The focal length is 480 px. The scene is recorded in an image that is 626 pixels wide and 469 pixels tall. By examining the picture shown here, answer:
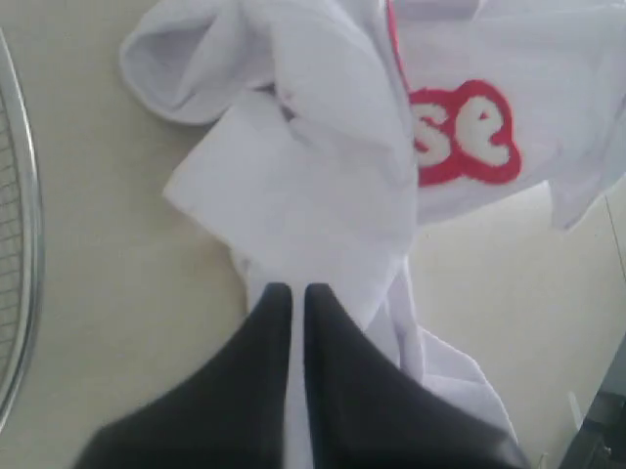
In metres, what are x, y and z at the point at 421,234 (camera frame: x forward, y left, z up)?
(0.424, -0.097, -0.020)

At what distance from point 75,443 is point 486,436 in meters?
0.24

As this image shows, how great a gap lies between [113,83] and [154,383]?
168 millimetres

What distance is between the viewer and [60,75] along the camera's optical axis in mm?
255

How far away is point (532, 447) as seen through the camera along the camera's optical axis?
0.52 metres

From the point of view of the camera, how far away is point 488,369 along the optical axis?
0.48 metres

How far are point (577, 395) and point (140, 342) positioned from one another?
580 mm

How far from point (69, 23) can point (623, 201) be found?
878 millimetres

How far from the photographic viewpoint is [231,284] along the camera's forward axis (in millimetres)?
302

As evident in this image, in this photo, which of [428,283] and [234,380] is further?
[428,283]

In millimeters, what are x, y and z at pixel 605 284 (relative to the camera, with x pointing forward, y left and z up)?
(725, -439, -107)

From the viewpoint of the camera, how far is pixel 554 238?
619mm

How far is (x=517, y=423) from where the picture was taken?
0.50 metres

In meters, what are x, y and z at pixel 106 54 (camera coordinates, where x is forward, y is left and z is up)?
(0.272, 0.115, 0.089)

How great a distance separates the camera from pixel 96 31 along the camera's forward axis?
0.881 feet

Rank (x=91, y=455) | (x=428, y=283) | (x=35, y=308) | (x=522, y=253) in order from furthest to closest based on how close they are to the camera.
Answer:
(x=522, y=253) → (x=428, y=283) → (x=35, y=308) → (x=91, y=455)

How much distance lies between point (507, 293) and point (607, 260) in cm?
33.1

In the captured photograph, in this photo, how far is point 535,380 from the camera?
0.54 m

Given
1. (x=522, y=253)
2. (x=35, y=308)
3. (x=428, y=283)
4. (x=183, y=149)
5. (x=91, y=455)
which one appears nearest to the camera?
(x=91, y=455)

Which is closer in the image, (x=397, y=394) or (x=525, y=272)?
(x=397, y=394)

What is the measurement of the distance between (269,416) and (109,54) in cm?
26.4

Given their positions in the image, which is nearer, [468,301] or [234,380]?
[234,380]

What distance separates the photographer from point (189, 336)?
282 mm
